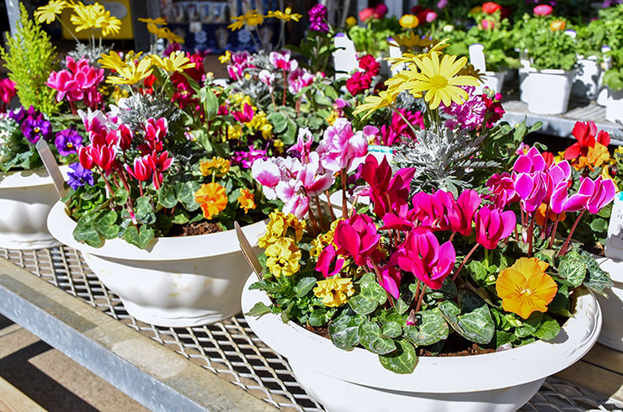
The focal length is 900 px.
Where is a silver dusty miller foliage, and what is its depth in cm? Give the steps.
Pixel: (442, 159)
Opposite edges: (393, 161), (495, 161)
Span in pixels = 495 − 393 = 102 px
Real span ≈ 12.1 cm
Distance from the camera = focal length × real span / span in pixels = 900 × 12.1 / 102 = 106.8 cm
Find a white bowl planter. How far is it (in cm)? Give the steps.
Pixel: (169, 272)
Opposite edges: (50, 230), (242, 286)
Span in pixels = √((242 − 50)² + (286 − 230)²) = 200 px
Real span ≈ 26.9 cm
Distance from the camera = focal length × real span / span in pixels = 900 × 26.9 / 200 = 121.0 cm
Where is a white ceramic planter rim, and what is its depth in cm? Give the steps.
Pixel: (433, 366)
Opposite edges: (254, 330), (583, 356)
Span in pixels = √((583 − 254)² + (356 − 330)²) = 330 px
Real span ≈ 34.6 cm
Distance from the camera = focal length × real span / span in pixels = 900 × 34.6 / 330 = 94.4 cm
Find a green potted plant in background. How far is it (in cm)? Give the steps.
Pixel: (545, 60)
Opposite edges: (541, 5), (551, 113)
Span in pixels = √((551 − 541)² + (113 − 5)²) = 108 px
Real span ≈ 25.0 cm
Distance from the camera = focal length × real span / span in pixels = 900 × 25.0 / 108 = 208.3 cm
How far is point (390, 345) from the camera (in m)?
0.95
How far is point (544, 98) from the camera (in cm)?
197.6
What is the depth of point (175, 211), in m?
1.28
